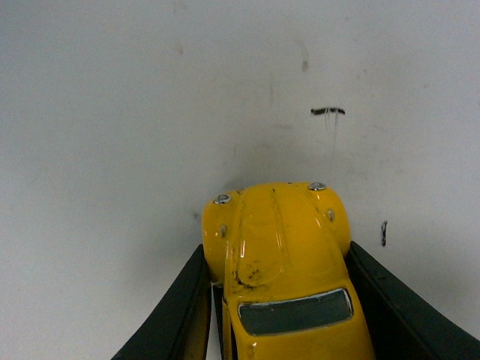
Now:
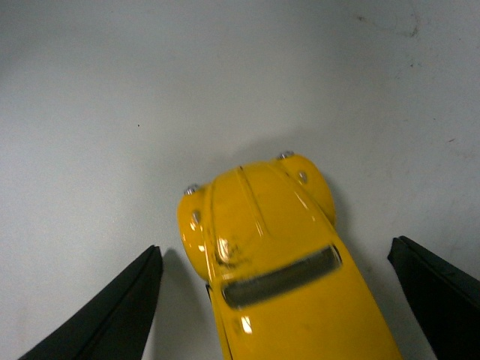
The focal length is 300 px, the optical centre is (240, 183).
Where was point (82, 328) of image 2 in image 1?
on the gripper
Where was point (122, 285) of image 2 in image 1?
on the gripper
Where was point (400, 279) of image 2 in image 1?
on the gripper
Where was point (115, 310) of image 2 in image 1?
on the gripper
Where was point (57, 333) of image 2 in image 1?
on the gripper
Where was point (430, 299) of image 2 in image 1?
on the gripper
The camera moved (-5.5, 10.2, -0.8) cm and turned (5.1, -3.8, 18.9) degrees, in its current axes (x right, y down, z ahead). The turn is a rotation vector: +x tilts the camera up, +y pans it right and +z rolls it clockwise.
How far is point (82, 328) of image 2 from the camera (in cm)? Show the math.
Same point in image 1: it moves with the camera, so can't triangulate
Estimated depth ~ 6.5 cm
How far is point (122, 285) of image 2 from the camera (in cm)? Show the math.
Same point in image 1: it moves with the camera, so can't triangulate
Estimated depth ~ 7.8 cm
